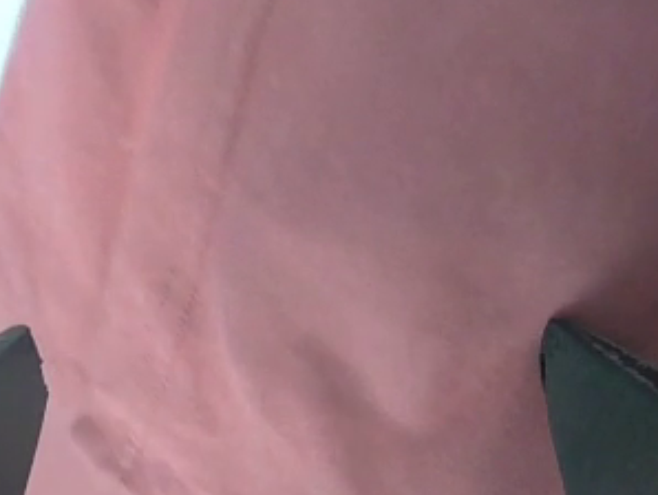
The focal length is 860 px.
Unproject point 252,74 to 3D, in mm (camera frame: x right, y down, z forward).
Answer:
(-15, -35, 170)

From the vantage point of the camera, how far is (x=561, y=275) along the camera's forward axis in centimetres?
14.6

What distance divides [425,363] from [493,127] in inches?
1.87

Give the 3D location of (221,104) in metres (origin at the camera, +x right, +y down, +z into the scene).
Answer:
(-0.022, -0.029, 0.176)

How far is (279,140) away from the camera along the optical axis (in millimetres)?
170

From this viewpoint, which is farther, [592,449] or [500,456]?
[500,456]

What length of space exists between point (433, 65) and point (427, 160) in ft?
0.06

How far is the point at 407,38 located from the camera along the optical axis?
151mm

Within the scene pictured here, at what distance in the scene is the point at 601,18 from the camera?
133 mm

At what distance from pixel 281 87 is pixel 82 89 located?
0.07m

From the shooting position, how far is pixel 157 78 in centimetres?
19.1

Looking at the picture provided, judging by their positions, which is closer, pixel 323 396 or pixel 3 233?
pixel 323 396

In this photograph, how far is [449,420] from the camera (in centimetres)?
16.7

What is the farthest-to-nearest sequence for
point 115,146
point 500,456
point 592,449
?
point 115,146 → point 500,456 → point 592,449

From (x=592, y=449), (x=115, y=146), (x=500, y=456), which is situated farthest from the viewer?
(x=115, y=146)

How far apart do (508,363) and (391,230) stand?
1.28 inches

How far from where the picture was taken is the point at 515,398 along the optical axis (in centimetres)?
15.9

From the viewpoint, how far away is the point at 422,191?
0.16 m

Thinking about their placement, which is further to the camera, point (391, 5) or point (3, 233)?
point (3, 233)

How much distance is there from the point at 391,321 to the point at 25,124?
0.12 meters

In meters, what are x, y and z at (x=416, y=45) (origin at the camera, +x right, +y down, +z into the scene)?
(0.015, -0.036, 0.151)

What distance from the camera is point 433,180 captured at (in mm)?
155

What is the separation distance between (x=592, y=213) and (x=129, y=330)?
12.4cm
